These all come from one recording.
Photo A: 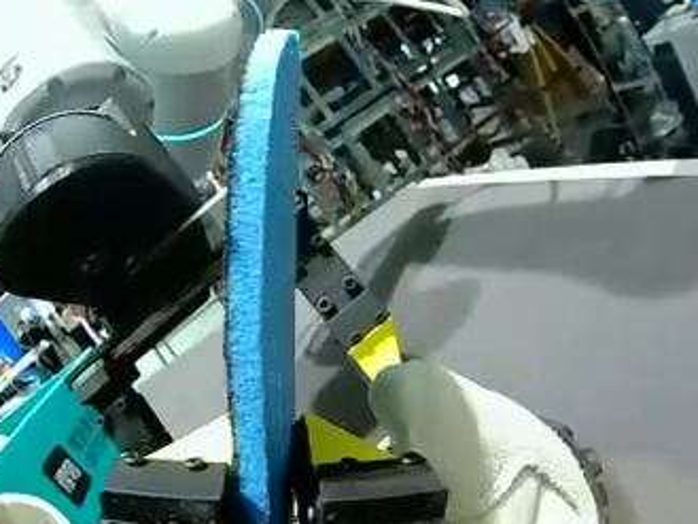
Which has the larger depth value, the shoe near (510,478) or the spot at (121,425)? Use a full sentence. Between the spot at (121,425) and the shoe near (510,478), the one that lies farther from the camera is the spot at (121,425).
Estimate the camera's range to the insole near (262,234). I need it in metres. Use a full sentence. The estimated depth of the insole near (262,234) from the camera is 0.073 m.
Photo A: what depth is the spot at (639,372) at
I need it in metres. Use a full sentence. The spot at (639,372) lies at roughly 0.194 m from the camera.
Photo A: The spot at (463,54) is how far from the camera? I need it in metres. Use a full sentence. The spot at (463,54) lies at roughly 2.401 m from the camera.
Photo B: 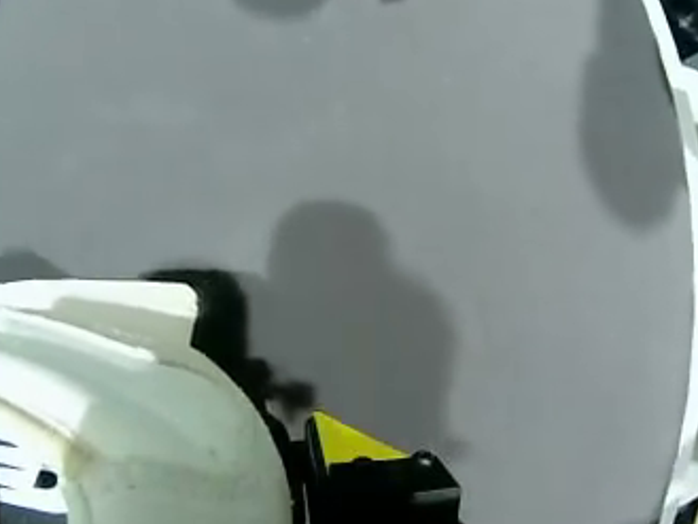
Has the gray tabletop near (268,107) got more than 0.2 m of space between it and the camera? Yes
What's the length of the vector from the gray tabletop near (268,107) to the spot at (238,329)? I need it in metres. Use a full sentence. A string stretched from the gray tabletop near (268,107) to the spot at (238,329) would measure 0.140 m.
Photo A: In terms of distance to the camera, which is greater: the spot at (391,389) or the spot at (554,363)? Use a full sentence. Of the spot at (391,389) and the spot at (554,363), the one with the larger depth is the spot at (554,363).
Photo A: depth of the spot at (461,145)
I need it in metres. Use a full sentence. The camera sees the spot at (461,145) at a depth of 2.639 m.
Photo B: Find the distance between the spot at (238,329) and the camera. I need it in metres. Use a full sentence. The depth of the spot at (238,329) is 0.262 m.
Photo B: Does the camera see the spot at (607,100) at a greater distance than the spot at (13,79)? Yes
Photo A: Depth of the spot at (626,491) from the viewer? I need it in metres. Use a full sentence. Along the camera's viewing axis, the spot at (626,491) is 0.145 m out.
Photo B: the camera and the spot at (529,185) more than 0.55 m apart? No
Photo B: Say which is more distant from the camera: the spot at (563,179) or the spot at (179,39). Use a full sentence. Of the spot at (563,179) and the spot at (179,39), the more remote from the camera is the spot at (563,179).
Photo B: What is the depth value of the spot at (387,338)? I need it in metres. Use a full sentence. Along the camera's viewing axis, the spot at (387,338) is 0.277 m out.
